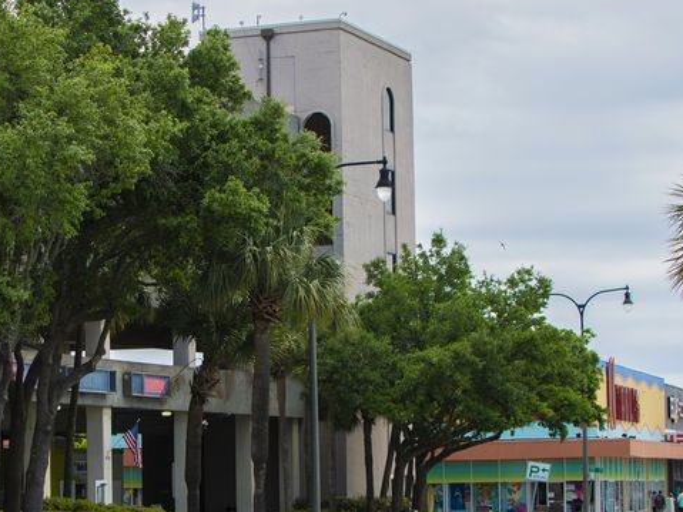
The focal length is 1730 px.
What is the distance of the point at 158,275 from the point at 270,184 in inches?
164

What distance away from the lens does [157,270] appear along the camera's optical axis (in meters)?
40.6

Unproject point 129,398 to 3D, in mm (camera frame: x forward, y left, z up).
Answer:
(55691, 6881, -4621)

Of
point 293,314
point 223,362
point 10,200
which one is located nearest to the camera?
point 10,200

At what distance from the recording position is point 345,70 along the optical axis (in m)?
66.9

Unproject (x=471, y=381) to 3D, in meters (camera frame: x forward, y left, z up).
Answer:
(57.27, -4.25, -4.13)

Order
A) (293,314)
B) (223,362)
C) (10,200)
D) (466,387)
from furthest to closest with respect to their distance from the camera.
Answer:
(466,387)
(223,362)
(293,314)
(10,200)

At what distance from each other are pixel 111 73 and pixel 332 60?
32.3 meters

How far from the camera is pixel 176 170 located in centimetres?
3731

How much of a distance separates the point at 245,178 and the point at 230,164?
0.86m

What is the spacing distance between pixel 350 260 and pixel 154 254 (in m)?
28.0

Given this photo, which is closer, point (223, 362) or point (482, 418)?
point (223, 362)

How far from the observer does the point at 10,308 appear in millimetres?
32636

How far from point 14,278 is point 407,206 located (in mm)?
39874

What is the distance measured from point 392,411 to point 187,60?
68.2 ft

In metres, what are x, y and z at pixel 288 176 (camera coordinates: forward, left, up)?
(38.51, 1.18, 1.78)

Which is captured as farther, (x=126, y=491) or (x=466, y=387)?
(x=126, y=491)

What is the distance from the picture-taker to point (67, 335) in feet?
141

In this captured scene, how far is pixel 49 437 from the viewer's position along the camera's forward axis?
39.7m

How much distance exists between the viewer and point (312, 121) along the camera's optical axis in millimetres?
67166

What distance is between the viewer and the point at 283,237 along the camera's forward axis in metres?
38.9

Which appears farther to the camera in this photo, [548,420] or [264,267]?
[548,420]

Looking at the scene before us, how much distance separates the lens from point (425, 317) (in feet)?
198
